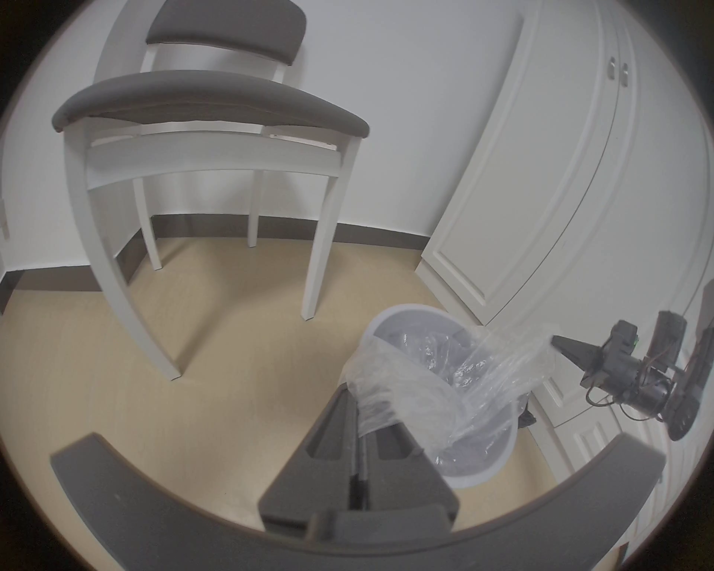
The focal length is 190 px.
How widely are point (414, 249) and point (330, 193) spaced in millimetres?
887

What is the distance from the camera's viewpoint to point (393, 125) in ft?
1.89

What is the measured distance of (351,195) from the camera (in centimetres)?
73.4

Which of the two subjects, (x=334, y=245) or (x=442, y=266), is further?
(x=334, y=245)

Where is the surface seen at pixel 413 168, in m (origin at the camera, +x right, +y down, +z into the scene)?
(0.247, -0.509, 0.734)

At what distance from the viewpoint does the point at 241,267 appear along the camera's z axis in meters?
0.55

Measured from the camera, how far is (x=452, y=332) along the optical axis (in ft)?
0.86

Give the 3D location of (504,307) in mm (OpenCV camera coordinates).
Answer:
(456, 67, 500)

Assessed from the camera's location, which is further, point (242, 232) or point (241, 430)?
point (242, 232)

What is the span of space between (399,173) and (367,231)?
300mm

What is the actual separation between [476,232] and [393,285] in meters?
0.36

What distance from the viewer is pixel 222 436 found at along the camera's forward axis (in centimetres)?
22.8

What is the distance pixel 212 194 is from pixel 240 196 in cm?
9.9

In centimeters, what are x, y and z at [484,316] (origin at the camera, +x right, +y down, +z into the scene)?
(42.5, 10.1, 56.1)

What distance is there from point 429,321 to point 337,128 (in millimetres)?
294

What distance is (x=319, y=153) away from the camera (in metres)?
0.23

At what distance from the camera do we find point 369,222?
861mm

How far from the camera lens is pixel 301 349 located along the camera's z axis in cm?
41.7

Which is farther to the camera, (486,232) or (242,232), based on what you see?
(242,232)

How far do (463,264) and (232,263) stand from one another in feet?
2.58

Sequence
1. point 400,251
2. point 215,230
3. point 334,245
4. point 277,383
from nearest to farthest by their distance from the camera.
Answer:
point 277,383 → point 215,230 → point 334,245 → point 400,251

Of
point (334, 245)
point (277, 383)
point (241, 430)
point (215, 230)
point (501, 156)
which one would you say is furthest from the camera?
point (334, 245)

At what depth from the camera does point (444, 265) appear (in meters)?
0.71
